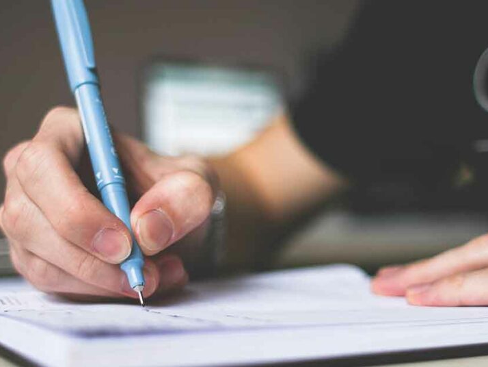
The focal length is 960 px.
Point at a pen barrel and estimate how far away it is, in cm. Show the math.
Position in the image: (104, 157)
Edges: (82, 84), (141, 265)
Span in the image = sqrt((141 - 82)^2 + (265 - 84)^2) = 190 px
True span: about 8.2 cm
Depth = focal length * true span / span in the image = 960 * 8.2 / 190 = 41.4 cm
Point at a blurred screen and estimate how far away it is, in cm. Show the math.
Position in the image: (206, 107)
Edges: (143, 114), (280, 98)
Span in the image = sqrt((280 - 143)^2 + (114 - 98)^2) = 138 px
True span: about 17.9 cm
Depth = focal length * true span / span in the image = 960 * 17.9 / 138 = 124.5 cm
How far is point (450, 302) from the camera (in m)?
0.414
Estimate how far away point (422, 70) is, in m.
0.667
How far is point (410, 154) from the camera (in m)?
0.707
